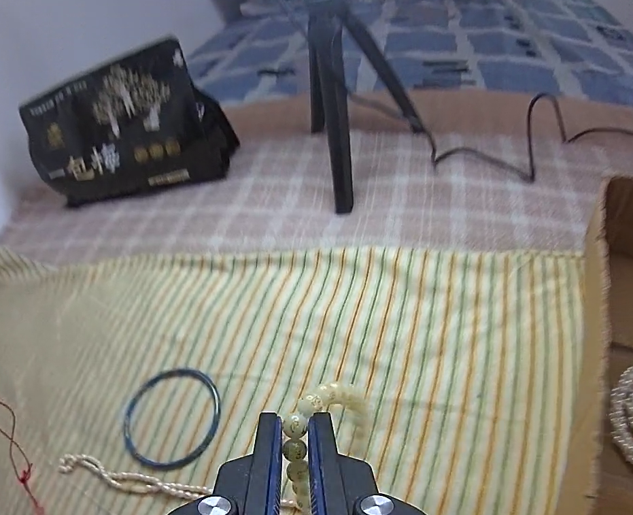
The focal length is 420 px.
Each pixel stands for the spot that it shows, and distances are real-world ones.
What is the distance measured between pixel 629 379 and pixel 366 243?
19.8 cm

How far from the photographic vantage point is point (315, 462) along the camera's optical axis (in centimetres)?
9.0

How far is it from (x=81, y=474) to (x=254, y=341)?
0.152 meters

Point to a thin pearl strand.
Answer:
[140, 480]

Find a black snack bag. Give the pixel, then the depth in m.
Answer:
[129,136], 0.387 m

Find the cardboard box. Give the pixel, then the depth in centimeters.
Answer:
[598, 341], 15.7 centimeters

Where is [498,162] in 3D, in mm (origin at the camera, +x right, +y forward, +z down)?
(160, 341, -88)

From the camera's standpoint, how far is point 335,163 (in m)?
0.335

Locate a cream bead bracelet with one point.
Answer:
(328, 403)

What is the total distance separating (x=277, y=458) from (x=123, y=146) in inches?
15.56

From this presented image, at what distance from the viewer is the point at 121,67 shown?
1.132 ft

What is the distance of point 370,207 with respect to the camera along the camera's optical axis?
0.333 meters

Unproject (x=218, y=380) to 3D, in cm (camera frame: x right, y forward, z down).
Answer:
(-6.1, 24.9, 7.6)

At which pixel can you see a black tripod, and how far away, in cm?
[334,95], 31.0 cm

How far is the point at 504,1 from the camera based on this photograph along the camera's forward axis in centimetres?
77.9

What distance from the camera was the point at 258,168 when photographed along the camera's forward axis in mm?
407

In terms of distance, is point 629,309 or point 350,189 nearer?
point 629,309

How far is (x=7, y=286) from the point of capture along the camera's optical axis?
0.375m

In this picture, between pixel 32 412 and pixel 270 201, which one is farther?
pixel 270 201

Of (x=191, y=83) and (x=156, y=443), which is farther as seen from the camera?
(x=191, y=83)

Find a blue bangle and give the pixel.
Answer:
(171, 427)

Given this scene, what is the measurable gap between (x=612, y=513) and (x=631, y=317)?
0.401ft

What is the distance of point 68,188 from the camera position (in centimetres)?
43.1
